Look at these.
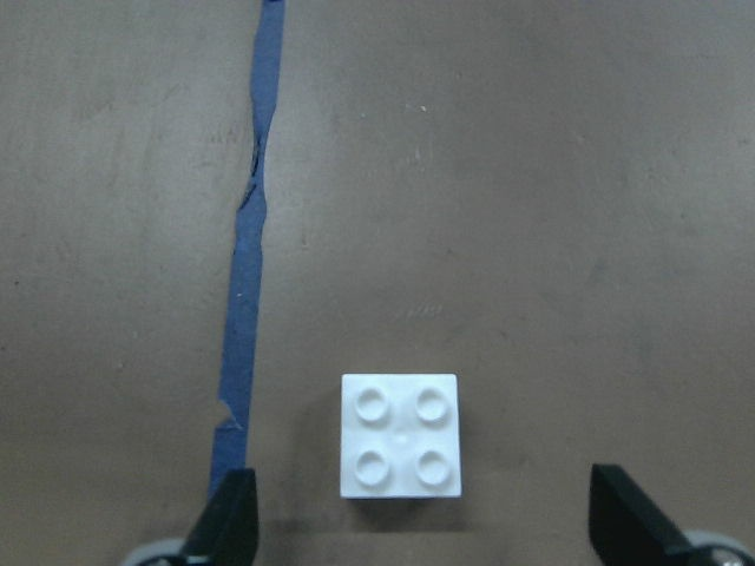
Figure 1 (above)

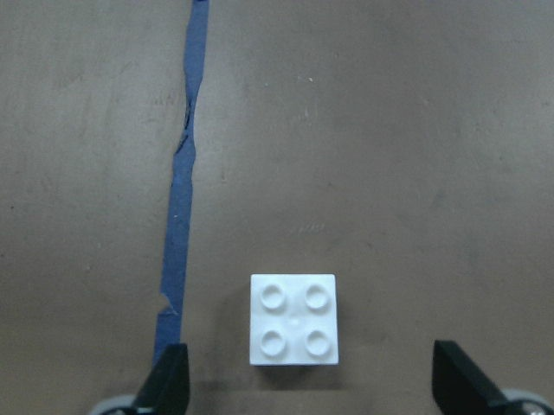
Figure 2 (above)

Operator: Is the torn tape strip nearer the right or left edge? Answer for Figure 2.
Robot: left
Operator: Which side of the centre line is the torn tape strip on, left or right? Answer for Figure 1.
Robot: left
